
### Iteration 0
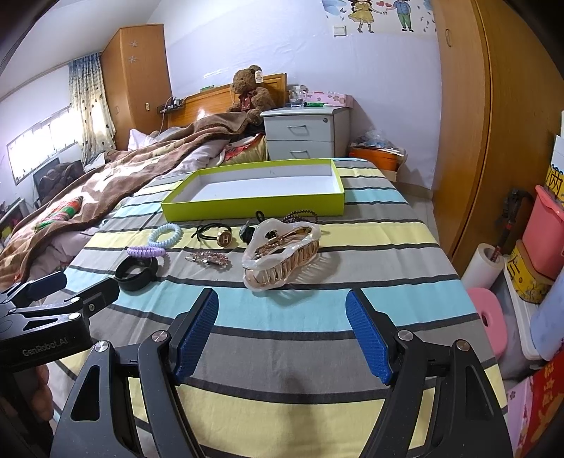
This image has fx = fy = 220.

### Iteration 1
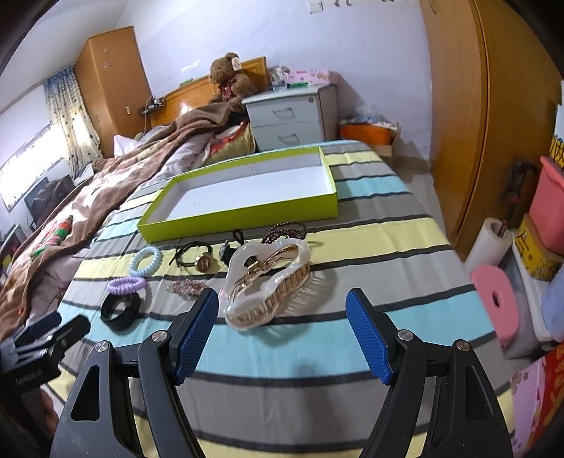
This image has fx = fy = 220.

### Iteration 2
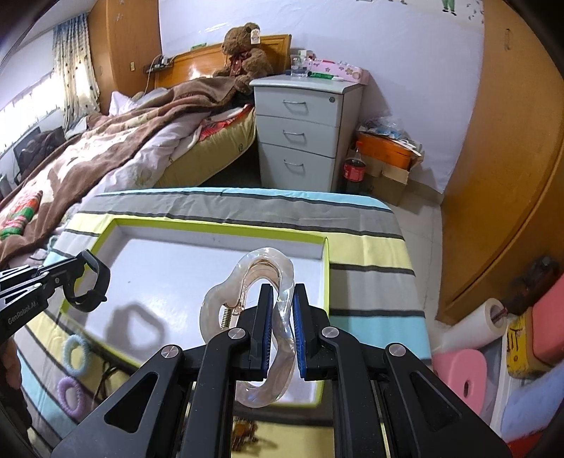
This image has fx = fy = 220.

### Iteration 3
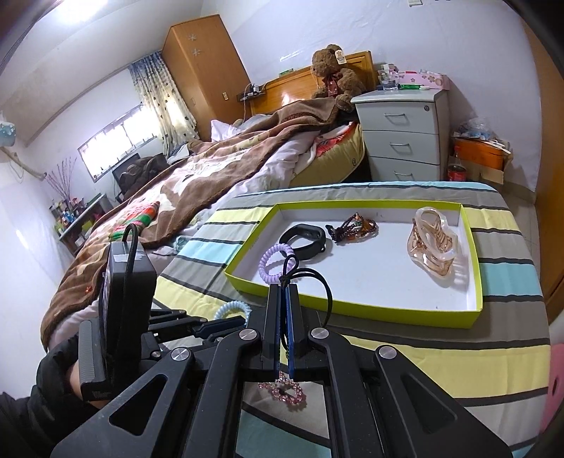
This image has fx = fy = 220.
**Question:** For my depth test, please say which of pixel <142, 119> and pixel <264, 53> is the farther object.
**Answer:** pixel <142, 119>

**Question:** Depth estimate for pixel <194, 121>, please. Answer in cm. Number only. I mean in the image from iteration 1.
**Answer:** 102.1

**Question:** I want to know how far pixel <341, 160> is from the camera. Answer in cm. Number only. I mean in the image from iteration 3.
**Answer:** 91.3

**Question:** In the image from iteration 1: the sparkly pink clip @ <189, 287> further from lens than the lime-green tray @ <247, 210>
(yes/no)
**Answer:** No

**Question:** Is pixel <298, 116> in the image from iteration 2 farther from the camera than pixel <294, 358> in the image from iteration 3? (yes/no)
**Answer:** Yes

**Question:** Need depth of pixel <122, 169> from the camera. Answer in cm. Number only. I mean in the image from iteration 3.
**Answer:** 200.2

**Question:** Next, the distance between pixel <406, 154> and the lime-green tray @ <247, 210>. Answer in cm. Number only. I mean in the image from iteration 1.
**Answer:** 139.2

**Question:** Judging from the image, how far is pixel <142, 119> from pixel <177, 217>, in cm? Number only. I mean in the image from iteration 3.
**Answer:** 237.8

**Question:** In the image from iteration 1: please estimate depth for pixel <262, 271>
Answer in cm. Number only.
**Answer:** 19.0

